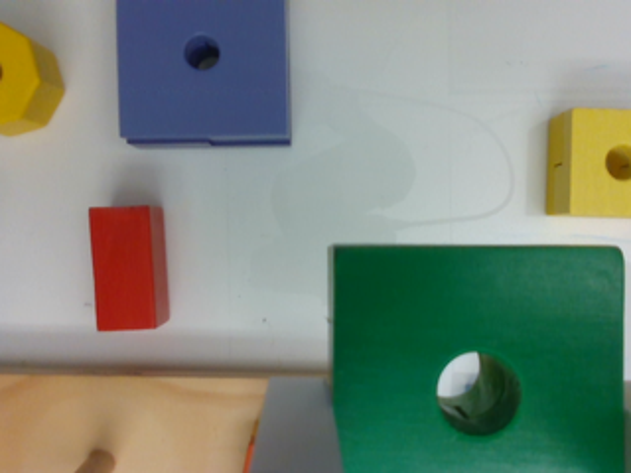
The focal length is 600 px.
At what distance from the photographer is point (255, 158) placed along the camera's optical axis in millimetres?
318

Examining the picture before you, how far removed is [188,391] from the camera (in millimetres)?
304

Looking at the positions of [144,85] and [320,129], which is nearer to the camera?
[144,85]

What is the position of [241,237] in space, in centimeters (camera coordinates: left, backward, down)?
(4.0, -32.0, 0.2)

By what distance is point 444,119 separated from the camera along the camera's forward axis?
31.7 cm

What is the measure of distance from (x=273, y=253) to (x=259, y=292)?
0.073 ft

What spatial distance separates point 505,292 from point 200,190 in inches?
9.18

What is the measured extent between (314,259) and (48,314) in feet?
0.469

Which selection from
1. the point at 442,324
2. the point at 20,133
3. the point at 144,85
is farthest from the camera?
the point at 20,133

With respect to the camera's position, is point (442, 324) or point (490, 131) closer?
point (442, 324)

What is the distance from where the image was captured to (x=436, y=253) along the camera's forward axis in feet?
0.355

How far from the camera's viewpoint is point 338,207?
0.319 meters

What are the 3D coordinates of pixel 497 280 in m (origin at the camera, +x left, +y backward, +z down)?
(-0.032, -0.109, 0.008)

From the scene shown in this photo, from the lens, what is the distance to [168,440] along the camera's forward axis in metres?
0.306

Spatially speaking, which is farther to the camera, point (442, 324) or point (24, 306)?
point (24, 306)

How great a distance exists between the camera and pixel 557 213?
30.6 centimetres

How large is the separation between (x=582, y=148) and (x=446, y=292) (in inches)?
8.49

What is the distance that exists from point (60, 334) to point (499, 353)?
27.2cm

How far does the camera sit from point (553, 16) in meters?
0.316

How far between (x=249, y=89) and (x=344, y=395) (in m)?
0.209

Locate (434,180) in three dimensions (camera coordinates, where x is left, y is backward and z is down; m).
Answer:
(-0.062, -0.318, -0.029)

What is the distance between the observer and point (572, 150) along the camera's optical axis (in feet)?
0.954

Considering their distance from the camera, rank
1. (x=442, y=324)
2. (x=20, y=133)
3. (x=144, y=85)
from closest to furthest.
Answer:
(x=442, y=324)
(x=144, y=85)
(x=20, y=133)
